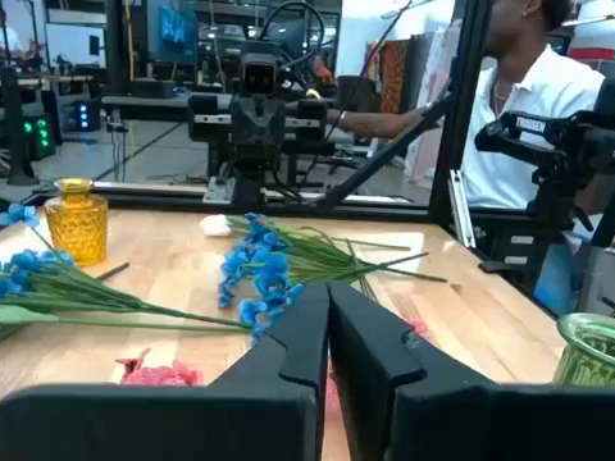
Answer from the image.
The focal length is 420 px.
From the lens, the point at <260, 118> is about 53 cm away.
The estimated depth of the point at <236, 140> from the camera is 55 cm.
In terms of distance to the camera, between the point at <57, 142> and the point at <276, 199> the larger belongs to the point at <57, 142>.
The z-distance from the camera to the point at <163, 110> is 125 cm.
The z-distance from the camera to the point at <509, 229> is 82 cm.
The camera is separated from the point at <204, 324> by 41 cm.
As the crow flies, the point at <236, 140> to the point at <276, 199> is 24 cm.
